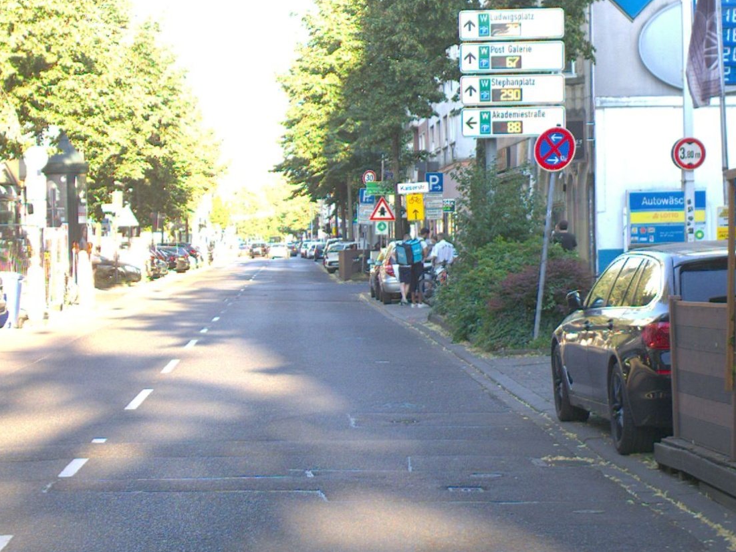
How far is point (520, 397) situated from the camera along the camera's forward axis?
22822 mm

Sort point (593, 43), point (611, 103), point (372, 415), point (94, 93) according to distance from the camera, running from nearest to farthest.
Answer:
point (372, 415) < point (593, 43) < point (611, 103) < point (94, 93)

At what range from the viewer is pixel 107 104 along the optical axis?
188 ft

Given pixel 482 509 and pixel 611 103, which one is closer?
pixel 482 509

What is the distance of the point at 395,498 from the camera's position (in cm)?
1378

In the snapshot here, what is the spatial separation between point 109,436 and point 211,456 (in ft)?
6.18

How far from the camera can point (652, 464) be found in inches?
618

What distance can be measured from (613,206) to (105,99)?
13.2 metres

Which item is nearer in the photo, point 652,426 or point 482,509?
point 482,509

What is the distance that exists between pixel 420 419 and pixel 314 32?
47844mm

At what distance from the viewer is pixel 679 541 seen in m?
11.8

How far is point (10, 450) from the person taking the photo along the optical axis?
678 inches

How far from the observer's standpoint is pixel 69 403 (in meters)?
22.0

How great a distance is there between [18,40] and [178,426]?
125ft

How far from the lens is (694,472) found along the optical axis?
14.7m

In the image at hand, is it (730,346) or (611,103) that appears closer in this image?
(730,346)

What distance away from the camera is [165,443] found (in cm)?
1753

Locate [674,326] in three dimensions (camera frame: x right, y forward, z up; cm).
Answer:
(209, 1561, -34)

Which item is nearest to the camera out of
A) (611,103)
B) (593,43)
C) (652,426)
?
(652,426)

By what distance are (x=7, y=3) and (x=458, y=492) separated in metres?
42.9

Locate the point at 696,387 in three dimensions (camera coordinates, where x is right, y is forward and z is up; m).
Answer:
(2.13, 14.92, -0.72)

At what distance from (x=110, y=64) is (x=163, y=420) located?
39.7 metres

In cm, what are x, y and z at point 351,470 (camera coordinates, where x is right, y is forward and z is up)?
(-11, 1542, -130)
